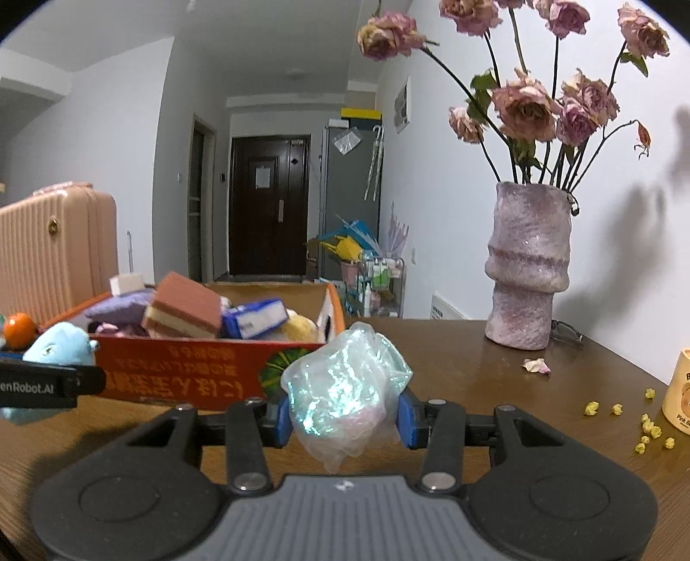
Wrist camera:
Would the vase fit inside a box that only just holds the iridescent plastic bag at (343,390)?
No
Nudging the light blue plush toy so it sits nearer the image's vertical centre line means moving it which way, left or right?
Right
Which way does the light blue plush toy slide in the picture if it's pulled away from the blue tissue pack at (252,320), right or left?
Left
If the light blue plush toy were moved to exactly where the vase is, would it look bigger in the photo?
No
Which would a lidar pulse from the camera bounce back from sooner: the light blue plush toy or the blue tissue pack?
The light blue plush toy
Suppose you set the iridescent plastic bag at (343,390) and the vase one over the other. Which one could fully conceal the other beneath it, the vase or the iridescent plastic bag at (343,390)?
The vase
